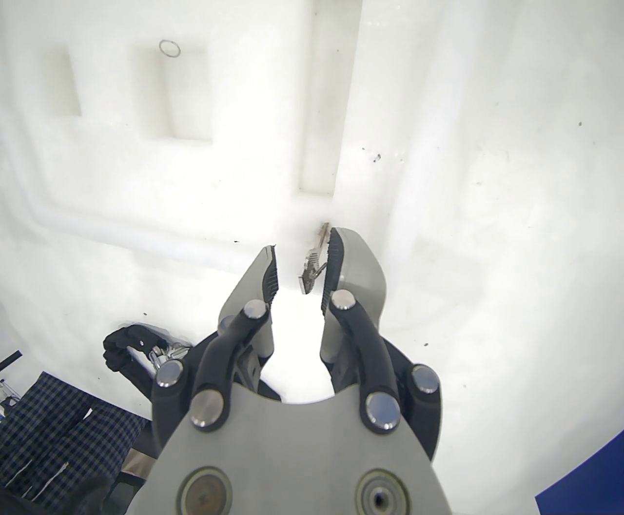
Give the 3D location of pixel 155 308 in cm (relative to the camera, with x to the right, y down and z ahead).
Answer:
(-16.8, 6.8, 26.6)

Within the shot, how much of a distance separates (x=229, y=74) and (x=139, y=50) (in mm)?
56

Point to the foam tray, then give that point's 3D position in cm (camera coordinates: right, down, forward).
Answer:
(122, 195), at (-12.8, -3.9, 16.4)

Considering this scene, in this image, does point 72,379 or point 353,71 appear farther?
point 72,379

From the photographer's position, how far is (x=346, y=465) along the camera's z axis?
50mm

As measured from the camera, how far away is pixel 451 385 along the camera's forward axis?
214 millimetres

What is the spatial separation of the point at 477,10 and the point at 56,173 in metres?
0.276

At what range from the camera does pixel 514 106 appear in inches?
4.60

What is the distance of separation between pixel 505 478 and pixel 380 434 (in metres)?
0.406

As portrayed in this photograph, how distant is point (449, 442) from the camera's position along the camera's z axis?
0.251 m

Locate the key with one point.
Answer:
[314,263]

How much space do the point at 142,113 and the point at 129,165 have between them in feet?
0.119

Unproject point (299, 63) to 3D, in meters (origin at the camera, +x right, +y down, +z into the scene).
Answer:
(-0.001, -0.090, 0.110)

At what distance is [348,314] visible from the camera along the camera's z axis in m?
0.083

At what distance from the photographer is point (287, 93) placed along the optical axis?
0.117 m

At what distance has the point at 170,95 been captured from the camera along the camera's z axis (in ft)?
0.430

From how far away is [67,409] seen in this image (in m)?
0.635

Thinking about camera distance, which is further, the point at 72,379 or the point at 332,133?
the point at 72,379

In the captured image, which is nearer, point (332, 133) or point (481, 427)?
point (332, 133)
